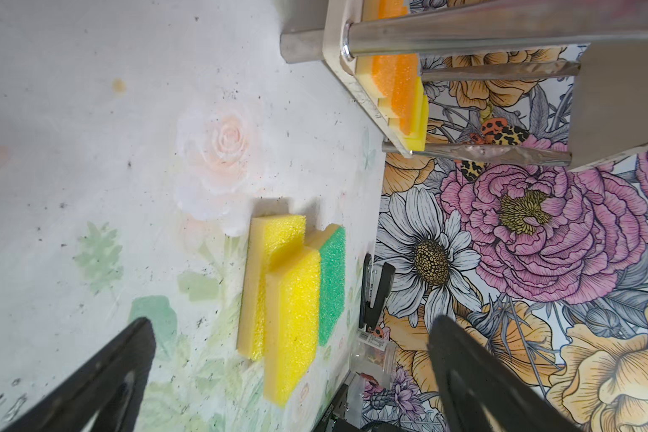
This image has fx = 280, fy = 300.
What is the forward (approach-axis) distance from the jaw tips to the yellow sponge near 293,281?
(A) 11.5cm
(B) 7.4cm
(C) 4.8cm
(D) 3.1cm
A
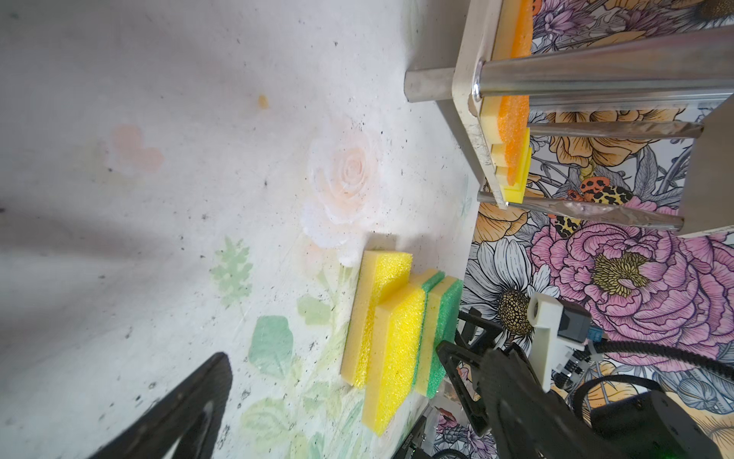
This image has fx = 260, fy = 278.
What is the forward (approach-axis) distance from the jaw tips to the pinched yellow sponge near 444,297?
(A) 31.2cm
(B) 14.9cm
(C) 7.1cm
B
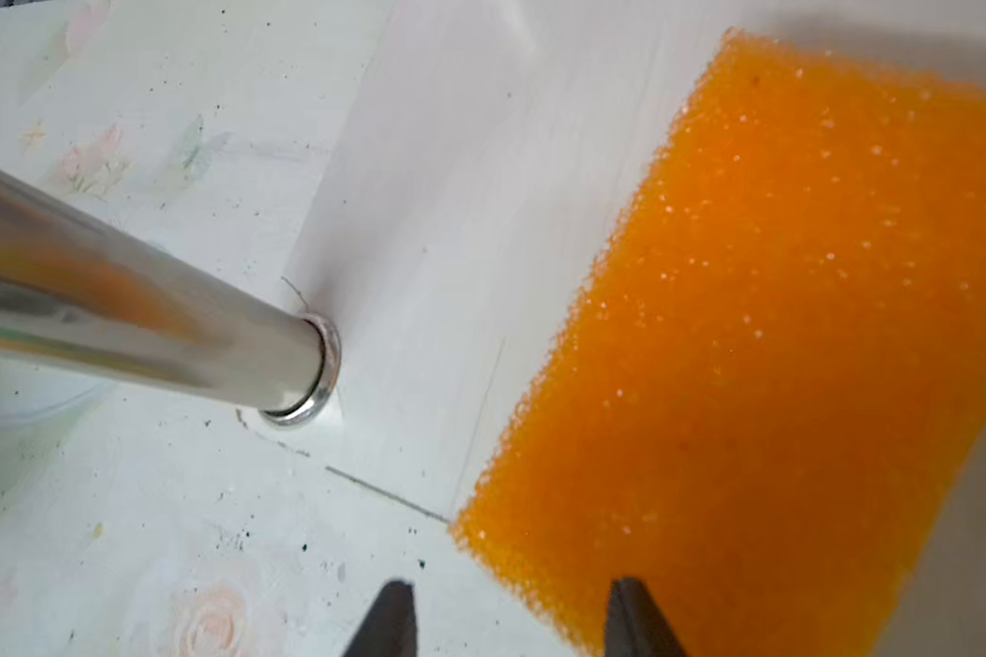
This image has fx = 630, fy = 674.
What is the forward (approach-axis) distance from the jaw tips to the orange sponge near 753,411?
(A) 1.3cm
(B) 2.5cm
B
